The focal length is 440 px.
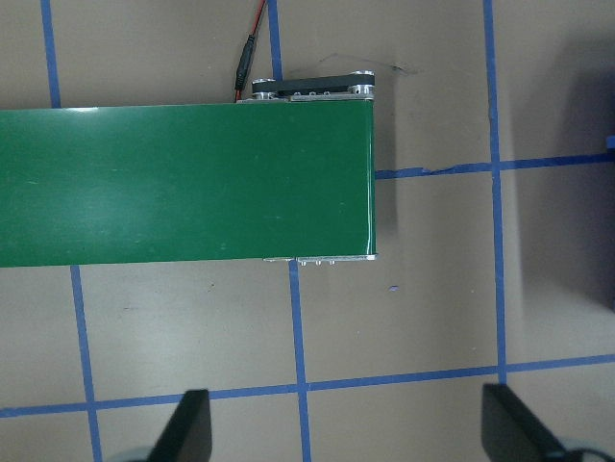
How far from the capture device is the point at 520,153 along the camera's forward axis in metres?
0.504

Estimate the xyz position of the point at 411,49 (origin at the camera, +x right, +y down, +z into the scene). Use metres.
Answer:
(0.108, -0.196, 0.488)

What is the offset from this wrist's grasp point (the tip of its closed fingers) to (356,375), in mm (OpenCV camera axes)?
(40, 113, 361)

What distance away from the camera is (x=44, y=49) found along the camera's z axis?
0.474 meters

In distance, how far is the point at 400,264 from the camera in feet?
1.675

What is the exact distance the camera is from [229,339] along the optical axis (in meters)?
0.511

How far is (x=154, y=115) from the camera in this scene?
419 mm

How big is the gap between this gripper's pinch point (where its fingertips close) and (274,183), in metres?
0.293

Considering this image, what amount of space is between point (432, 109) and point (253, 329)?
12.66 inches

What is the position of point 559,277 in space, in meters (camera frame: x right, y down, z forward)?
(0.289, 0.058, 0.520)

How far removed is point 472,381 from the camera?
0.527 m

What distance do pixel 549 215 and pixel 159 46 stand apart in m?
0.474

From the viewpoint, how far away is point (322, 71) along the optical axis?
1.596ft

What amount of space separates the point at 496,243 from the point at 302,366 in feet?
0.874

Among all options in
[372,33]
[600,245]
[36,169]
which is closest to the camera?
[36,169]

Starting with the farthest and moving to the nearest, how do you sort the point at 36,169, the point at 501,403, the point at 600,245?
the point at 600,245 > the point at 36,169 > the point at 501,403

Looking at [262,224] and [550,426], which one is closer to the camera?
[262,224]

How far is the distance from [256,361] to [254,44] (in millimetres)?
354

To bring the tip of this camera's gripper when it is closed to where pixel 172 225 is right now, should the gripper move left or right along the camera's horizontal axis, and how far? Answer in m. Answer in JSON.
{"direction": "left", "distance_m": 0.147}

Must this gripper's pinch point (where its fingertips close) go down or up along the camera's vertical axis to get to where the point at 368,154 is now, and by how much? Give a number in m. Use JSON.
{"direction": "up", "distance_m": 0.131}

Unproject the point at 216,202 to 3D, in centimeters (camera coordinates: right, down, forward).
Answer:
(-9.3, -2.5, 42.9)

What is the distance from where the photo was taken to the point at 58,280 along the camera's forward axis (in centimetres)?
49.7

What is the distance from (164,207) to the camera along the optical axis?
1.405ft

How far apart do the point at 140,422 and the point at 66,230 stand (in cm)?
24.4

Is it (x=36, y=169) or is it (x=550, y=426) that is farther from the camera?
(x=550, y=426)

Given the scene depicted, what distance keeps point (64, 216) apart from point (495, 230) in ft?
1.498

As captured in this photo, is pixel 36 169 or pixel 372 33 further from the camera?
pixel 372 33
